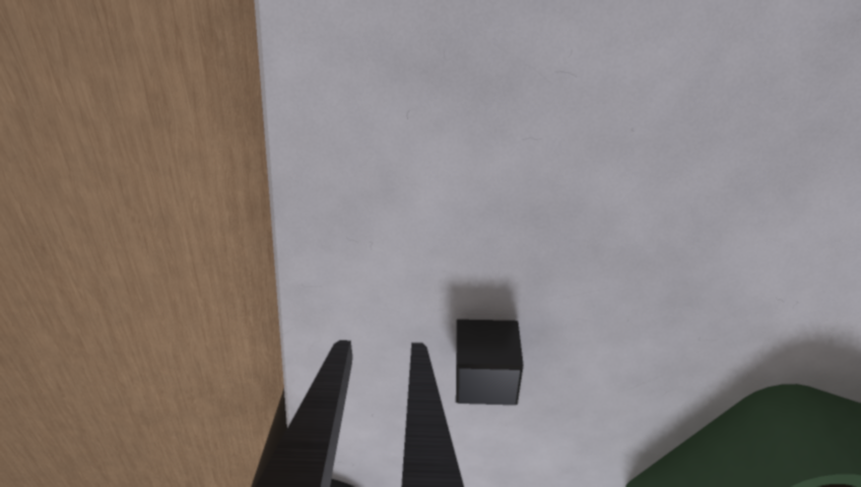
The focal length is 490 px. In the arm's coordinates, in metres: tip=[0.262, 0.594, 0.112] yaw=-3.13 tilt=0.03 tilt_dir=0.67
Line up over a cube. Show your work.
Cube: at (488, 362)
Where the gripper would land: (412, 157)
Error right in the image ≈ 0.032 m
Error up in the image ≈ -0.077 m
Image right, in the arm's axes = (cos(yaw), sin(yaw)) = (cos(-3.13), sin(-3.13)) = (-1.000, -0.012)
Image up, in the arm's axes = (-sin(yaw), cos(yaw)) = (0.012, -1.000)
Move = error right × image right + error up × image up = 0.032 × (-1.000, -0.012) + (-0.077) × (0.012, -1.000) = (-0.033, 0.077) m
Goal = tip + move = (0.262, 0.594) + (-0.033, 0.077) = (0.229, 0.671) m
Distance to move = √((-0.033)² + 0.077²) = 0.084 m
Lined up already (within 0.02 m)? 0.084 ≥ 0.02, so no
